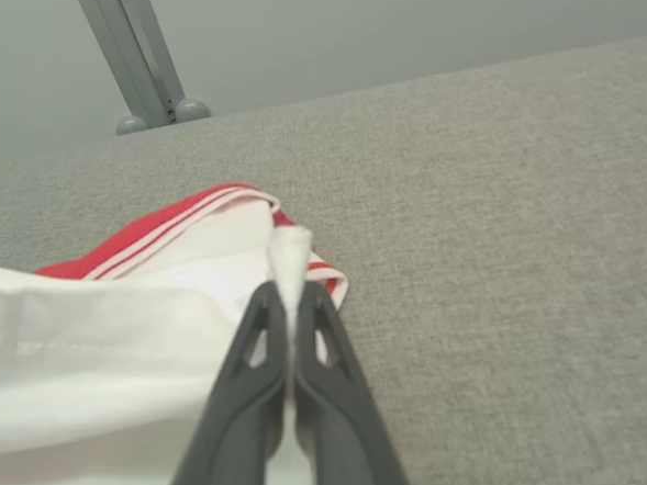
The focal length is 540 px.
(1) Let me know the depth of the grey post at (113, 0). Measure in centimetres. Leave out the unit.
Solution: 53.8
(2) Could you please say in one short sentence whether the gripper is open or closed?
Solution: The gripper is closed, with its tips pinching a bit of white fabric.
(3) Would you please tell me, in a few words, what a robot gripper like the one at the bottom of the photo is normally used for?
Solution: Grasping and moving objects
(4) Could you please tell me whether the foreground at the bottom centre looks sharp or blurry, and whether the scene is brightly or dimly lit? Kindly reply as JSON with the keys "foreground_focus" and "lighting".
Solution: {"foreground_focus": "blurry", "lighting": "bright"}
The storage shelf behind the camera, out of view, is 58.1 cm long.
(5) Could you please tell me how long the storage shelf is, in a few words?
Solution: 58.1 cm long
